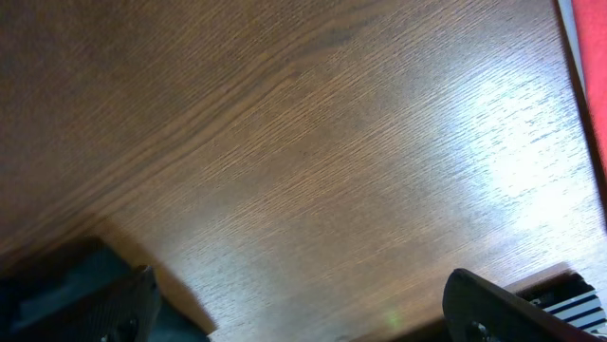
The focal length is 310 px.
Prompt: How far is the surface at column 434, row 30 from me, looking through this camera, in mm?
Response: 214 millimetres

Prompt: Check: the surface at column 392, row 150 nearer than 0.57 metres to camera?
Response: yes

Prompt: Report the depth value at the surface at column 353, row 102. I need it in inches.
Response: 9.3 inches

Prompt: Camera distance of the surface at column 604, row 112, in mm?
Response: 227 millimetres

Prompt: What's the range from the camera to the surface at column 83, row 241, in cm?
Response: 29.7 centimetres

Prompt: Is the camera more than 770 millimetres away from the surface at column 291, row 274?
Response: no

